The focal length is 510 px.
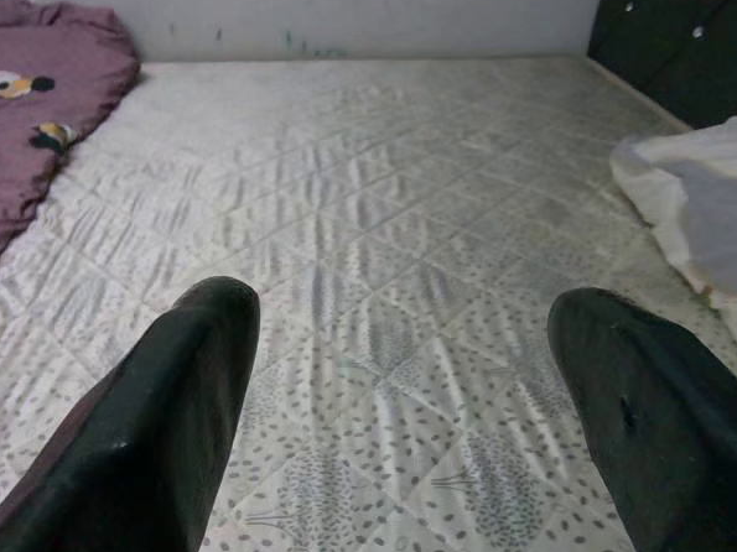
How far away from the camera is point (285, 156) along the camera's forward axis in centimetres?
92.7

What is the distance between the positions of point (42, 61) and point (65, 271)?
0.781 metres

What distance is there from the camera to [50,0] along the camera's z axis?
1.272 metres

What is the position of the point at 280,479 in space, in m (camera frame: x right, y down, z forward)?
(-0.077, 0.180, 0.441)

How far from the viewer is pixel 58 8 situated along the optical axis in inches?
49.53

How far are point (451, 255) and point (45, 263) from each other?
0.555 m

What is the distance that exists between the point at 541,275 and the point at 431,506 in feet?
1.177

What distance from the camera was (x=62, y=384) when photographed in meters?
0.525

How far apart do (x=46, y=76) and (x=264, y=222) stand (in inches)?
30.92

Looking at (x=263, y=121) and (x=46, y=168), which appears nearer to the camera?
(x=46, y=168)

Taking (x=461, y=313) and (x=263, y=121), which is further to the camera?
(x=263, y=121)

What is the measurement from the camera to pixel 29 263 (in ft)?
2.250

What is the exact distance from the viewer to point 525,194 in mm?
830

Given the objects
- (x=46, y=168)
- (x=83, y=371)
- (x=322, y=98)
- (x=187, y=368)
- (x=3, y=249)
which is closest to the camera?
(x=187, y=368)

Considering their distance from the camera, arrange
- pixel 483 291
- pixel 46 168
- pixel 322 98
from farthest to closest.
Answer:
pixel 322 98 → pixel 46 168 → pixel 483 291

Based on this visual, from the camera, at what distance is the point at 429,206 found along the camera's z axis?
31.37 inches

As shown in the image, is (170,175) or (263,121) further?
(263,121)

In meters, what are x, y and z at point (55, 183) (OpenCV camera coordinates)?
(-0.532, -0.157, 0.855)

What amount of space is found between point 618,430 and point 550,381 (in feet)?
1.571

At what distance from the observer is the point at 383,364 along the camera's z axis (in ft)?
1.779

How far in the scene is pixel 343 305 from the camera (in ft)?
2.014

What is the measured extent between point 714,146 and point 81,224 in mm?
909

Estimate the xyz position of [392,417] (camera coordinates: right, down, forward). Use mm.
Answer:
(23, 139, 489)
